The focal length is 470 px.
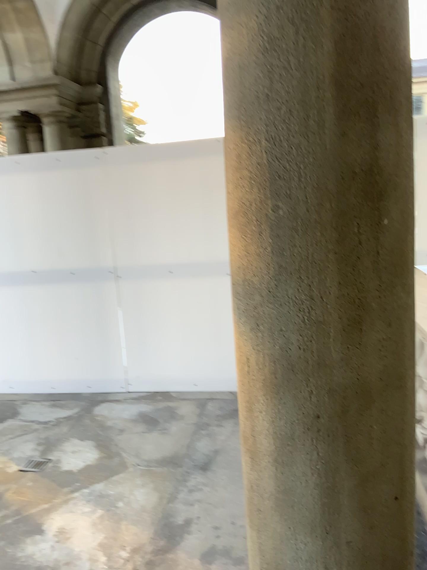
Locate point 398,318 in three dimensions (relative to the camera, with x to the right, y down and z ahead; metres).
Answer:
(0.38, 0.08, 0.97)

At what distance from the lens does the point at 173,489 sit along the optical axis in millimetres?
2688

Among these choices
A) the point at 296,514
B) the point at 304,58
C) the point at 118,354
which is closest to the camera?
the point at 304,58

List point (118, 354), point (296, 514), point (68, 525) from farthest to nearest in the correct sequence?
point (118, 354) → point (68, 525) → point (296, 514)

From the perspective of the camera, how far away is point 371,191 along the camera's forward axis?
0.90 m

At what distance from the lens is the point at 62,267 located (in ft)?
13.5

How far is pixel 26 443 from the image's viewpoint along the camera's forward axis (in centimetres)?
336

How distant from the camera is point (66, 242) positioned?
13.3 feet

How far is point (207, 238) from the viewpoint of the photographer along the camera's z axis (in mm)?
3875

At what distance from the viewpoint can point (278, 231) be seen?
920 millimetres

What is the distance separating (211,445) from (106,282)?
65.5 inches

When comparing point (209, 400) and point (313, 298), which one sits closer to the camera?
point (313, 298)

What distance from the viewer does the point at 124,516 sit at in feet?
8.14

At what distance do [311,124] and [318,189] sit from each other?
12cm

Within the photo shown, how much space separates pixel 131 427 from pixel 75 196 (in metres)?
1.93

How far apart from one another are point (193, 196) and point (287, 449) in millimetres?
3021

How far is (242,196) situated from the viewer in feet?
3.18

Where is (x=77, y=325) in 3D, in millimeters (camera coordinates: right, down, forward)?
(-1186, 408, 4164)

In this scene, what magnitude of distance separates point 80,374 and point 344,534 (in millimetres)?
3556

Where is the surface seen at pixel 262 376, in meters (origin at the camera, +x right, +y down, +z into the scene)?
(0.11, 0.21, 1.01)

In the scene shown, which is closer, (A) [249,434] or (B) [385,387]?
(B) [385,387]

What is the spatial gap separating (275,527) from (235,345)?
1.36 ft

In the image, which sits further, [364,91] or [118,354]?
[118,354]
